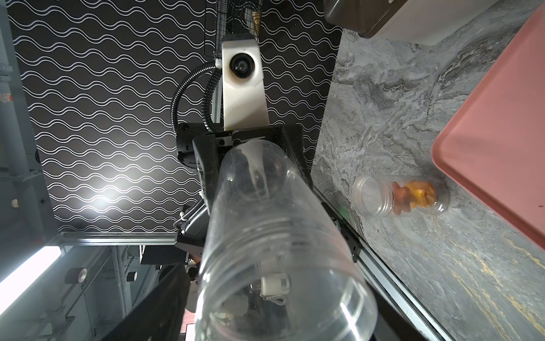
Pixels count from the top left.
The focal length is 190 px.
Prompt: how far left-right is the jar seen at x=385, y=195 relative to the hand
[mm]
Response: Right by 174 millimetres.

Prompt: Does the pink tray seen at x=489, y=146 appear on the left or right relative to the tool tip?
Response: Right.

Prompt: At what distance from the camera does the pink tray appear in mm?
Response: 256 millimetres.

Prompt: Tell me the distance from the viewpoint to the jar seen at x=385, y=195. [mm]
Response: 276 millimetres.

